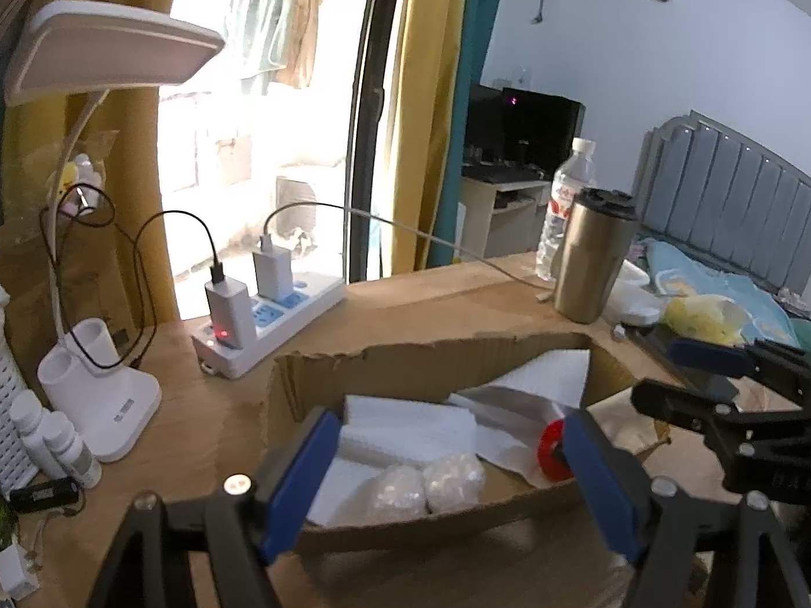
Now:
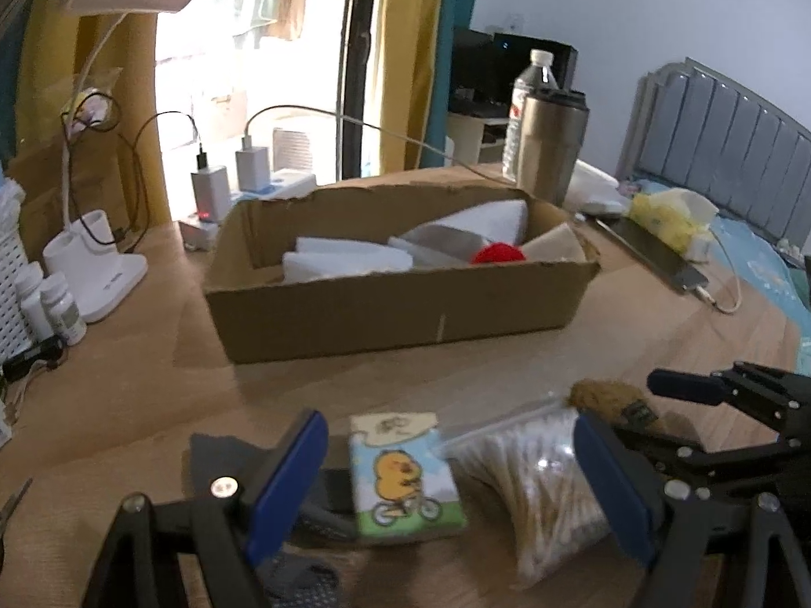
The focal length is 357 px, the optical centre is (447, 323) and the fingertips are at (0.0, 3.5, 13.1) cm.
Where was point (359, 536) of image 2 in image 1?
out of view
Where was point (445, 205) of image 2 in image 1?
[508, 358]
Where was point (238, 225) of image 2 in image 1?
[278, 384]
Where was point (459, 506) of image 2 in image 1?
out of view
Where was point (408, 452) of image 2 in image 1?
out of view
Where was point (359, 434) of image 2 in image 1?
out of view
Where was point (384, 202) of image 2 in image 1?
[441, 358]
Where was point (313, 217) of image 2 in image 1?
[363, 373]
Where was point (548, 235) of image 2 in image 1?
[617, 397]
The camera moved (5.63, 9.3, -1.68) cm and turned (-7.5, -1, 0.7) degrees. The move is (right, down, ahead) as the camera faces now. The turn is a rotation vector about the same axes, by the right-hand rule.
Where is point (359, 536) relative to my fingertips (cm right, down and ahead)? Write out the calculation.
Same point in image 1: out of view, so can't triangulate
Depth ≈ 12.3 cm
Right of the camera ≈ -3.6 cm
Down from the camera ≈ 8.7 cm
From the fingertips = (right, down, depth) - fingertips = (-3.6, 8.7, 12.3) - (0.0, 3.5, 13.1) = (-3.6, 5.2, -0.8) cm
Would the fingertips close on that exact spot? no
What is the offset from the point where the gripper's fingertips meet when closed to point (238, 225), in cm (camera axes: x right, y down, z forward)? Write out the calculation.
Same point in image 1: (278, 384)
Lens distortion: too large to triangulate
Depth ≈ 23.8 cm
Right of the camera ≈ -16.4 cm
Down from the camera ≈ -7.7 cm
From the fingertips = (right, down, depth) - fingertips = (-16.4, -7.7, 23.8) - (0.0, 3.5, 13.1) = (-16.4, -11.2, 10.7) cm
Would the fingertips close on that exact spot? no
